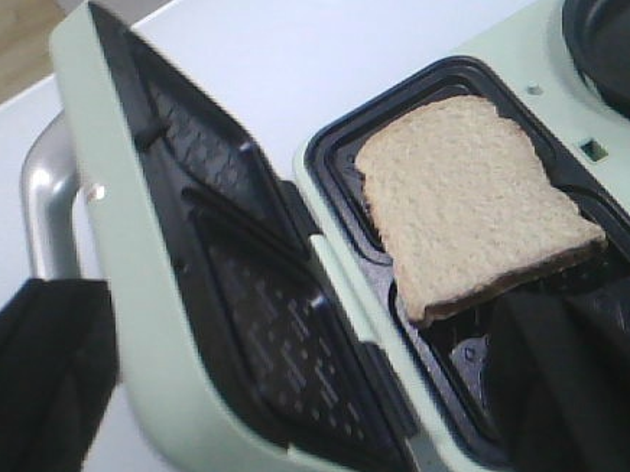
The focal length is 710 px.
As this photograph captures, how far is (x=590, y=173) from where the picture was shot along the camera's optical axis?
39.3 cm

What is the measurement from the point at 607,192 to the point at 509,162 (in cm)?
5.2

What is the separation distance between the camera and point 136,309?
8.92 inches

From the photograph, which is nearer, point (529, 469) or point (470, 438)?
point (529, 469)

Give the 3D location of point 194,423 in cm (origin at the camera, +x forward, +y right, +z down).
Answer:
(20.8, -3.5, 5.3)

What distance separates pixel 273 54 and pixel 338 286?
0.301m

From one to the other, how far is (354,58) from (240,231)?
310 mm

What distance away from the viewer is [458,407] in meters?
0.363

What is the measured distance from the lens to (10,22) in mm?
2368

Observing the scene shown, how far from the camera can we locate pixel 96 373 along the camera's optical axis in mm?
99

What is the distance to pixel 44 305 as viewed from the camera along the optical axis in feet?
0.324

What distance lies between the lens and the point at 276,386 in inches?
10.03

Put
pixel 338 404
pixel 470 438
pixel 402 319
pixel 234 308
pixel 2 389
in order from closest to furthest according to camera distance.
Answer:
pixel 2 389 < pixel 234 308 < pixel 338 404 < pixel 470 438 < pixel 402 319

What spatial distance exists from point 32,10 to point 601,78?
2360 mm

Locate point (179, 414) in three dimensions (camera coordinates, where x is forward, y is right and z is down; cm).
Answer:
(20.9, -3.9, 5.1)

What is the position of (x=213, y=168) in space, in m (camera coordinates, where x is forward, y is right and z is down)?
(0.351, -0.051, -0.034)

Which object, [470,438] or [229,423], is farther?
[470,438]

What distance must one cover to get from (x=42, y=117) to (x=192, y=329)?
559 mm

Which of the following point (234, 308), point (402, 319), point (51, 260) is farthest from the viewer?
point (402, 319)

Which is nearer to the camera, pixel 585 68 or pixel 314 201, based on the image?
pixel 585 68

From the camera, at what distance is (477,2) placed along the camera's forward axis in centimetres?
56.7

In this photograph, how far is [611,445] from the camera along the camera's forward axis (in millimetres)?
81

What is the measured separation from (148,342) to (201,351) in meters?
0.018
